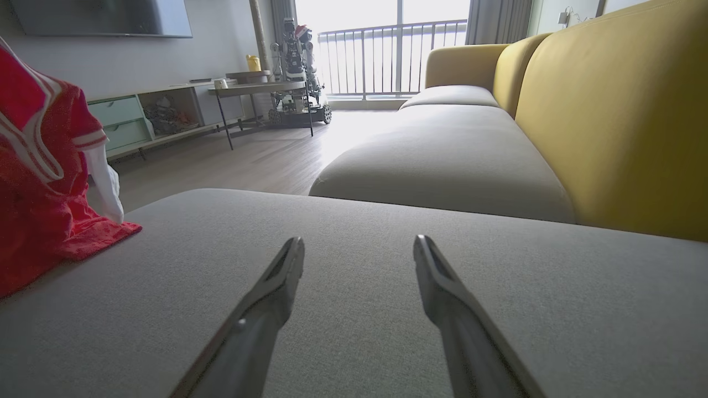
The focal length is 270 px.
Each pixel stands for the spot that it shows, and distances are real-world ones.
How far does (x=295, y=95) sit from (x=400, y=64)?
1.443m

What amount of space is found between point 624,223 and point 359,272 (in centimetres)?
45.9

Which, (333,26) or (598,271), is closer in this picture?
(598,271)

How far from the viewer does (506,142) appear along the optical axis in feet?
2.432

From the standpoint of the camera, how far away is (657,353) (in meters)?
0.181

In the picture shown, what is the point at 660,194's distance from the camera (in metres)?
0.386

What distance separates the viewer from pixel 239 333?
67mm

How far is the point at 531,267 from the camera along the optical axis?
0.889ft

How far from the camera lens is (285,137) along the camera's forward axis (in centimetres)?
250.7

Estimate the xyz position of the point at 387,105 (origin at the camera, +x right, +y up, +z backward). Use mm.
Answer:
(427, 1199, -3557)

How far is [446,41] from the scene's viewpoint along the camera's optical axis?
3209 millimetres

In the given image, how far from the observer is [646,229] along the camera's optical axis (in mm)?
408

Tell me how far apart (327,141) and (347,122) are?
2.428 ft

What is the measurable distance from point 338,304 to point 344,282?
0.027m

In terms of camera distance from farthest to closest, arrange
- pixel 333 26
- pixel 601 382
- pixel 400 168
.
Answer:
pixel 333 26 > pixel 400 168 > pixel 601 382

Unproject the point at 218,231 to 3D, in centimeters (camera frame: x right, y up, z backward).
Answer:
(-18.1, -4.5, -36.7)

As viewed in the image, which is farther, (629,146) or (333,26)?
(333,26)

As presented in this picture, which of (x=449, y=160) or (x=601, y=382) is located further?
(x=449, y=160)

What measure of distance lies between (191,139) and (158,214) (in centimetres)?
274.8

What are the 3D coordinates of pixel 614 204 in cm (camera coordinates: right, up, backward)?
(42.7, -0.9, -44.2)

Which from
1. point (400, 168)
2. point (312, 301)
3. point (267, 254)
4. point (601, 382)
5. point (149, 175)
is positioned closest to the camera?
point (601, 382)

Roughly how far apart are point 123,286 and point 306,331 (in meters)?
0.214

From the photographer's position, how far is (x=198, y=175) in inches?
69.27
